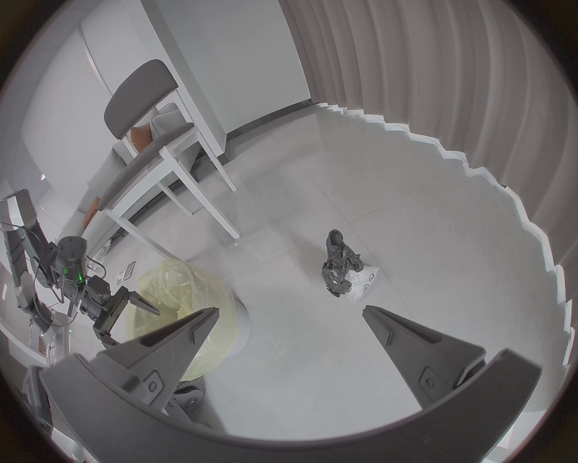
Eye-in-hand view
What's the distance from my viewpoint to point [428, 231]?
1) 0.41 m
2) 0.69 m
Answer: 1
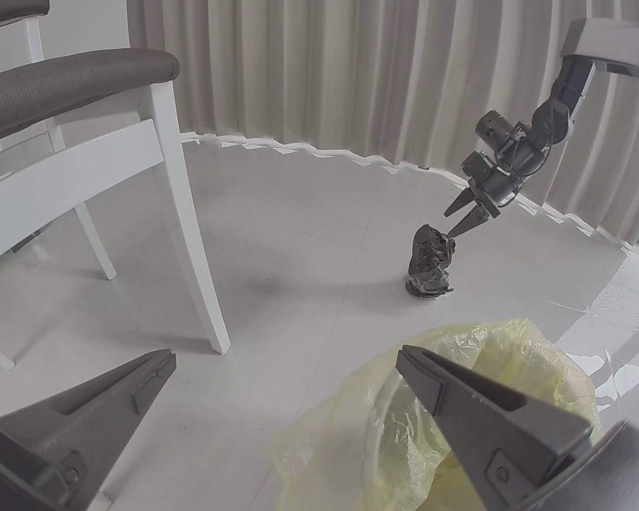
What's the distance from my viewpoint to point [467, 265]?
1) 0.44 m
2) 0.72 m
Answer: 2
